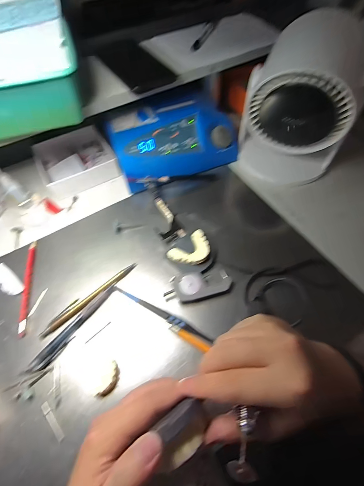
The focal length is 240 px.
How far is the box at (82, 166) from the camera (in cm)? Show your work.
Edges: (39, 175), (111, 148)
True size parallel to the image plane ≈ 14.7 cm
Size in pixels = sqrt((111 - 39)^2 + (175 - 148)^2) = 77 px
Depth = focal length * true size / size in pixels = 240 * 14.7 / 77 = 45.8 cm
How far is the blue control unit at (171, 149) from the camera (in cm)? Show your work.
Edges: (115, 155), (231, 120)
True size parallel to the image plane ≈ 22.6 cm
Size in pixels = sqrt((231 - 115)^2 + (155 - 120)^2) = 121 px
Depth = focal length * true size / size in pixels = 240 * 22.6 / 121 = 44.8 cm
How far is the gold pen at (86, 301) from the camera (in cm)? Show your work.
Edges: (39, 336), (133, 263)
True size parallel to the image plane ≈ 16.3 cm
Size in pixels = sqrt((133 - 39)^2 + (336 - 263)^2) = 119 px
Depth = focal length * true size / size in pixels = 240 * 16.3 / 119 = 32.9 cm
